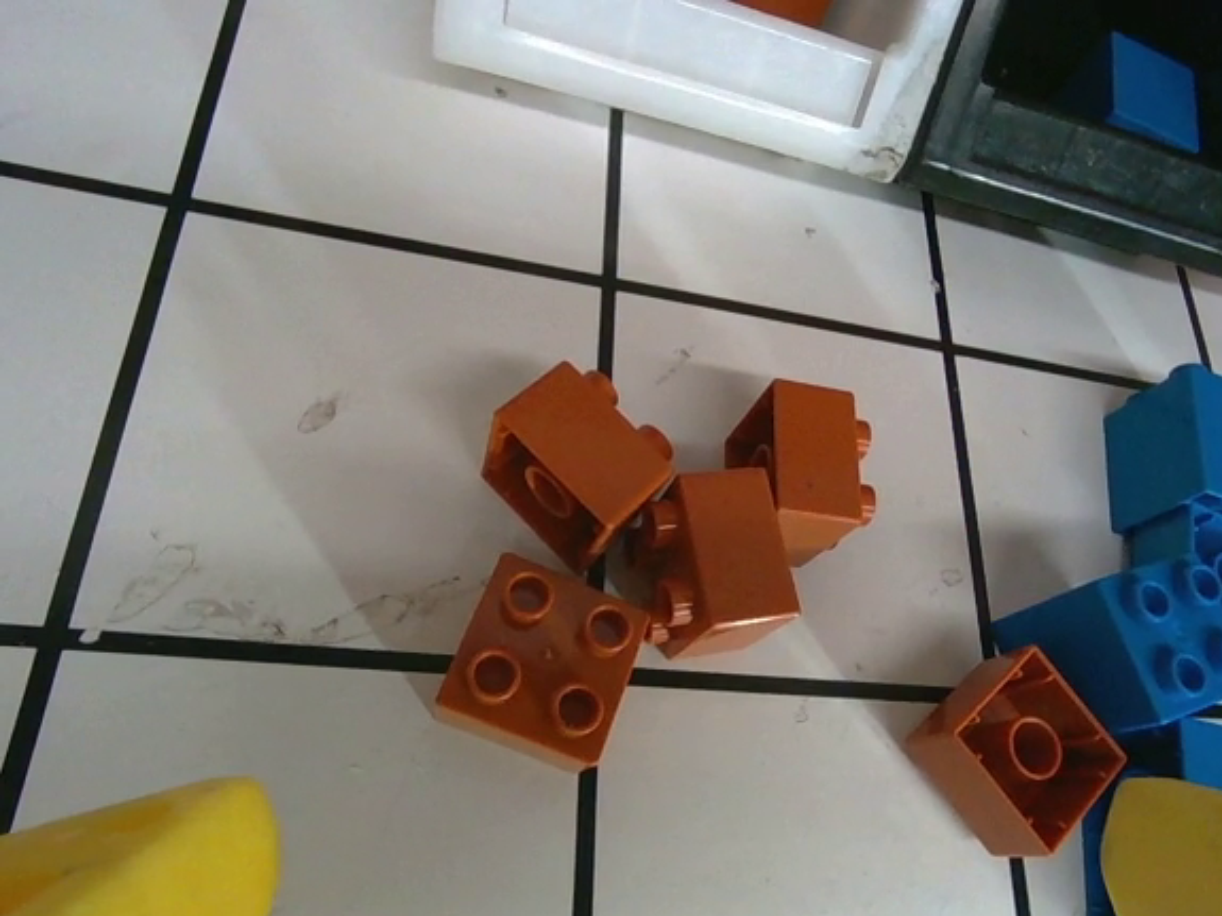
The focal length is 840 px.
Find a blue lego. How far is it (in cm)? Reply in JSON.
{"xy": [1201, 440], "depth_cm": 21.3}
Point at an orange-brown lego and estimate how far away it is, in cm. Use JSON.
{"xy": [574, 468], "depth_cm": 15.9}
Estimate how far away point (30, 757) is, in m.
0.144
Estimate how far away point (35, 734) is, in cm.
14.5
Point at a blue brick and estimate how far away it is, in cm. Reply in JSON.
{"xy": [1140, 638], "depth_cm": 17.5}
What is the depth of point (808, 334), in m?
0.228
